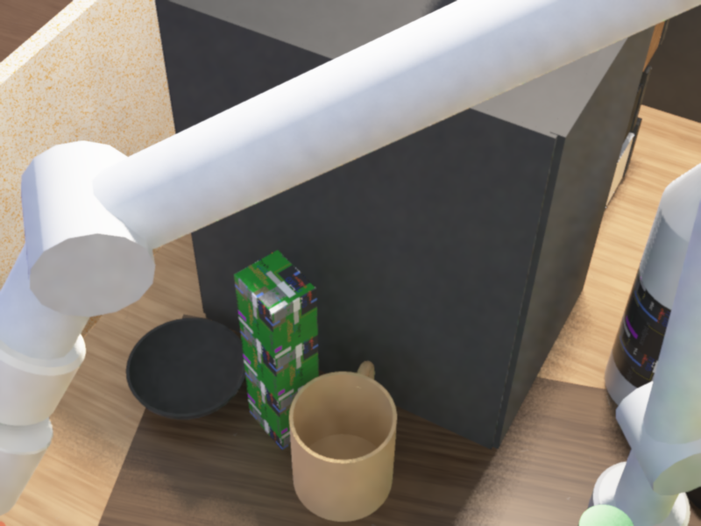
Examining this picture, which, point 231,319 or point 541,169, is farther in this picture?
point 231,319

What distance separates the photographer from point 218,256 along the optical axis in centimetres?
95.5

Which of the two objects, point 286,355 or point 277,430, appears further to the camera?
point 277,430

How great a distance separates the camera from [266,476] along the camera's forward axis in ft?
3.041

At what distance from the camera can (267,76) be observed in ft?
2.491

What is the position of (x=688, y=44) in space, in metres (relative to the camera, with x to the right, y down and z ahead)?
(0.376, -0.243, 1.175)

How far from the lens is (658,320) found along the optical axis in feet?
2.862

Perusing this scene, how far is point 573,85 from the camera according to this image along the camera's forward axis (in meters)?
0.698

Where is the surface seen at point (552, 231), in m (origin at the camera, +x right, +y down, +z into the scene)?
(0.145, -0.023, 0.757)

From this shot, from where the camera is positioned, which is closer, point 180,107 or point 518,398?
point 180,107

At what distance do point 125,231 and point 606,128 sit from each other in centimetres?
43.5

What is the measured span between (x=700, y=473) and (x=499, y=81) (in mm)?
438

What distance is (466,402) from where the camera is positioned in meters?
0.915

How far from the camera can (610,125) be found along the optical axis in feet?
2.673

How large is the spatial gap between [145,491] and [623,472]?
40.4cm

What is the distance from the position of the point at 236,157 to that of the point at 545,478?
54.6 cm

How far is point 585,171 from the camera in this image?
2.595 feet
